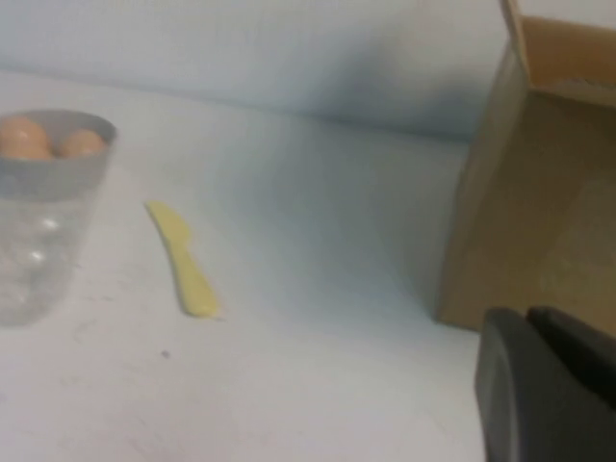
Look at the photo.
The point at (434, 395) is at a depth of 36.2 cm.
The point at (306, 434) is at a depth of 32.5 cm.
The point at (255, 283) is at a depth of 44.5 cm.
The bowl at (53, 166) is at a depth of 47.7 cm.
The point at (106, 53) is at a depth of 75.3 cm.
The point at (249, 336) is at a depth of 39.2 cm.
